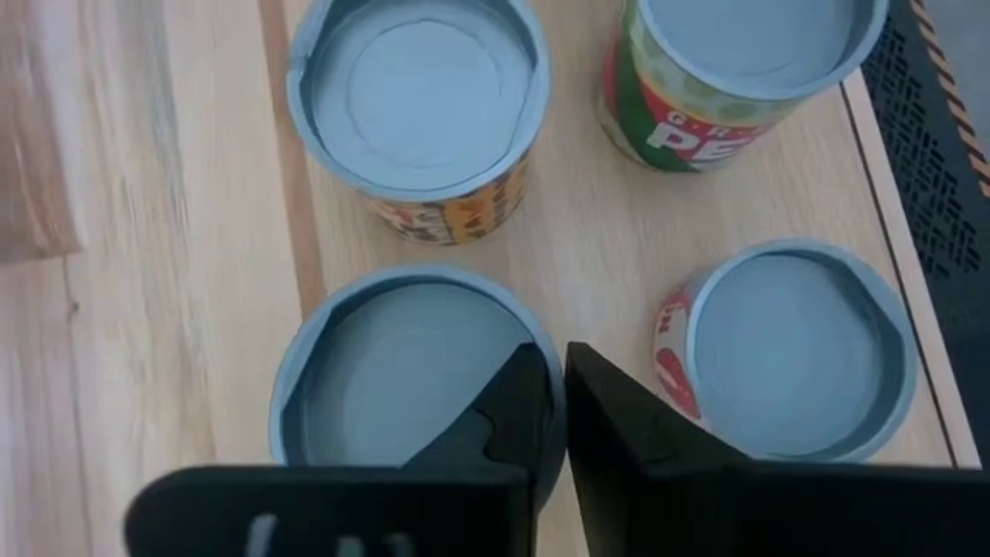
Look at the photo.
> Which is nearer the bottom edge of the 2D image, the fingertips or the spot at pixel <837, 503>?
the spot at pixel <837, 503>
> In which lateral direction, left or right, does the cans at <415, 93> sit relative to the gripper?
left
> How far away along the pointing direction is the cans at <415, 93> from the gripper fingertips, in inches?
1.7 inches
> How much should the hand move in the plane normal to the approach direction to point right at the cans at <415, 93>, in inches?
1.3 inches to the left, then 2.2 inches up
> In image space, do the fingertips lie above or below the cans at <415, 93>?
below
